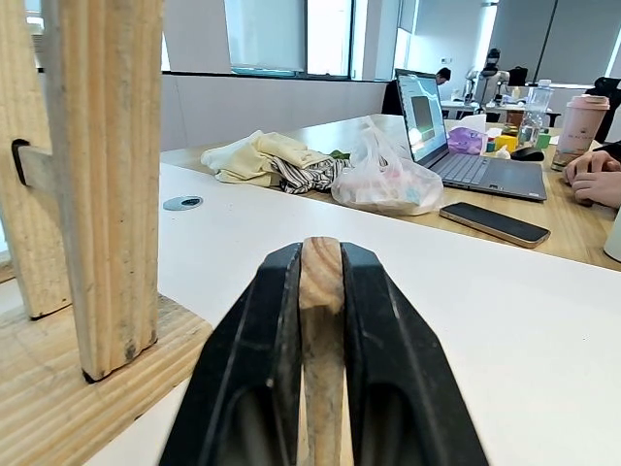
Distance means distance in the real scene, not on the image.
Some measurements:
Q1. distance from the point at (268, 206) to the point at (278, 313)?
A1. 39.3 cm.

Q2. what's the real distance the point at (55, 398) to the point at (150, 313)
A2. 6.3 cm.

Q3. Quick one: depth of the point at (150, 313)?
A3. 17.3 cm.

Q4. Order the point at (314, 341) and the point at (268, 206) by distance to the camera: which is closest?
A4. The point at (314, 341).

